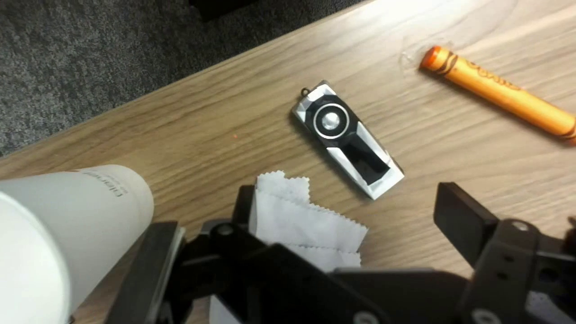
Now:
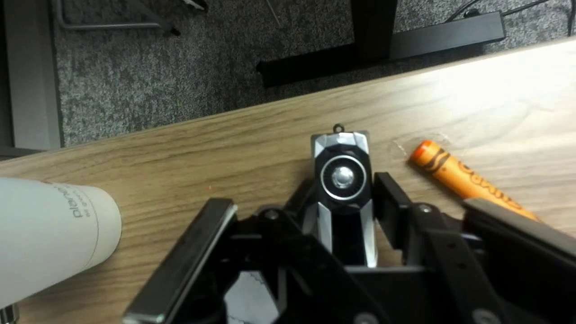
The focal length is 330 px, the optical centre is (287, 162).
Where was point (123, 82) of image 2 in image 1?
[36, 46]
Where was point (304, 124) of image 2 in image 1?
[315, 54]
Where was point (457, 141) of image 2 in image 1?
[460, 41]
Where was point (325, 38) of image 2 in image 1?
out of view
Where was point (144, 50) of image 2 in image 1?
[49, 3]
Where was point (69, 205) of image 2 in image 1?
[107, 186]
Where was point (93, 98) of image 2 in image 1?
[6, 73]
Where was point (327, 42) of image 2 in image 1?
out of view
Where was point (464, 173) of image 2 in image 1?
[472, 69]
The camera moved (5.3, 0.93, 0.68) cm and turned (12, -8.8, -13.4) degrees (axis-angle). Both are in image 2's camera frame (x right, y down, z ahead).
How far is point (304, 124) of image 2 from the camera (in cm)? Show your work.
Same point in image 1: (315, 54)
Lens distortion: small
Without the rotation = (315, 54) rotated by (-12, 8.8, 13.4) degrees = (381, 139)
Disparity in x = 381 - 304 = 77 px
Pixels from centre = 381 - 287 = 94 px
Depth = (focal length * move right - pixels from centre * move ahead) / disparity = (330 * 5.3 - 94 * 0.68) / 77 = (1749 - 63.92) / 77 = 1685.08 / 77 = 21.9 cm
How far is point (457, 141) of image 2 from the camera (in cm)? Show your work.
Same point in image 1: (460, 41)
Lens distortion: small
Without the rotation = (460, 41) rotated by (-12, 8.8, 13.4) degrees = (539, 157)
Disparity in x = 539 - 457 = 82 px
Pixels from centre = 539 - 287 = 252 px
Depth = (focal length * move right - pixels from centre * move ahead) / disparity = (330 * 5.3 - 252 * 0.68) / 82 = (1749 - 171.36) / 82 = 1577.64 / 82 = 19.2 cm
